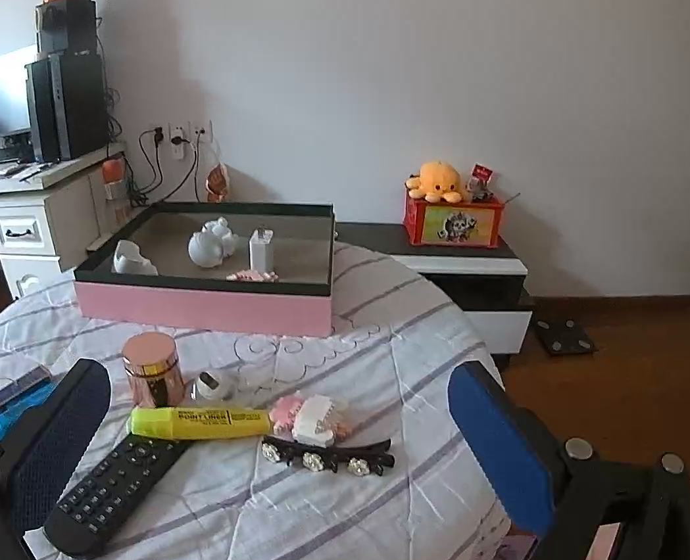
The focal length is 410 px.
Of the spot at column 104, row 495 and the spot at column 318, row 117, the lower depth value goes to the spot at column 104, row 495.
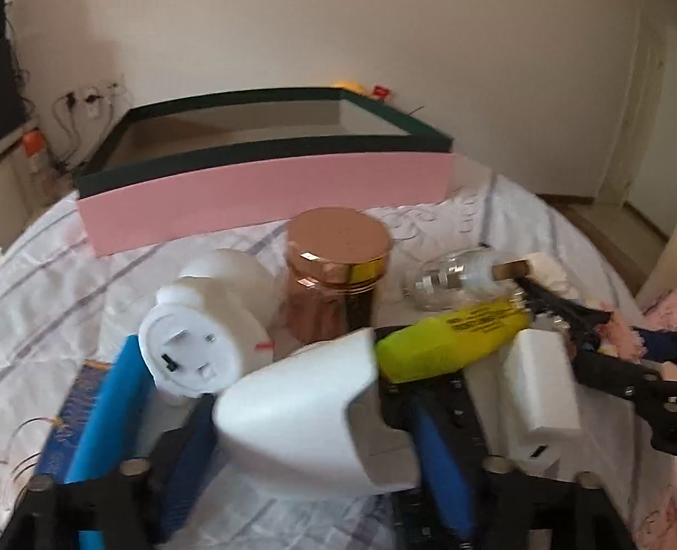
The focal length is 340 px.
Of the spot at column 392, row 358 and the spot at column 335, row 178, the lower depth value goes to the spot at column 392, row 358.
